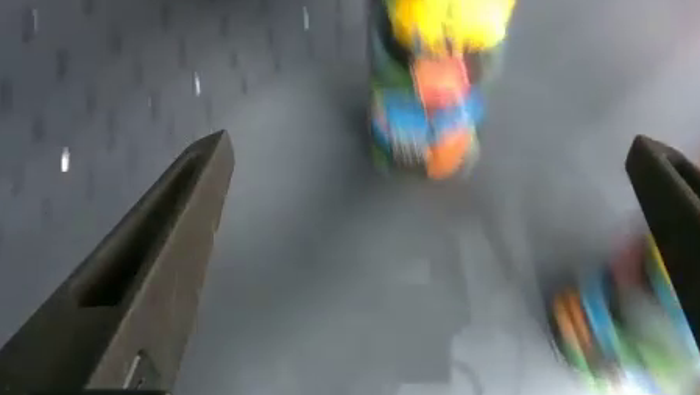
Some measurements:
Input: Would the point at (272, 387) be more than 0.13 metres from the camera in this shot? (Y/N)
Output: Y
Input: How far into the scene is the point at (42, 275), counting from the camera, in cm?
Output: 28.7 centimetres
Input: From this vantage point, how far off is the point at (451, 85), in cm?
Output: 22.1 centimetres
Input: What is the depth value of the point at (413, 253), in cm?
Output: 27.7 centimetres
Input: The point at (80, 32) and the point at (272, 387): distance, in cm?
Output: 18.7 centimetres
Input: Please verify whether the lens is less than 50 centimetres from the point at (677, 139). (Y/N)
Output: Y
